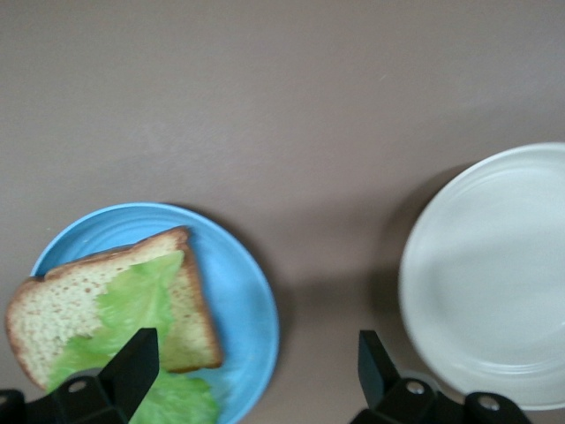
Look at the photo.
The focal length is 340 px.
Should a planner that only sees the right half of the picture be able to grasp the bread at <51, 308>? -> No.
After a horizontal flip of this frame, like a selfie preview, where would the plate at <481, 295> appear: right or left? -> Left.
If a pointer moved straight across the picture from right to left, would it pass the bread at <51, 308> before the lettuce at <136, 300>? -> No.
